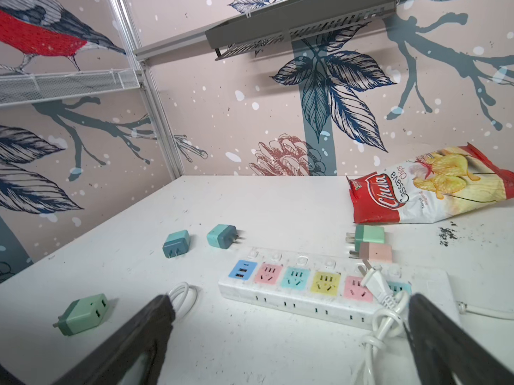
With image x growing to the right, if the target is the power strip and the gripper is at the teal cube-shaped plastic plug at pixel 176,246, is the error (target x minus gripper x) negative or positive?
Positive
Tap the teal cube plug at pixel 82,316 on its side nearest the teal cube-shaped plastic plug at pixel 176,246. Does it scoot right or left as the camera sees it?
Left
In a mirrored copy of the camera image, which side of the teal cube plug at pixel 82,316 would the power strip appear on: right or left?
Left
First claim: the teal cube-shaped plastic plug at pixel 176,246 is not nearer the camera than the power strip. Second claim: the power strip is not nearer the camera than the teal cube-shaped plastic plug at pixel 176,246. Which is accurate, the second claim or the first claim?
The first claim
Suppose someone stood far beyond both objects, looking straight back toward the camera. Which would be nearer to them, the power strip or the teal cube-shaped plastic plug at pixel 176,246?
The teal cube-shaped plastic plug
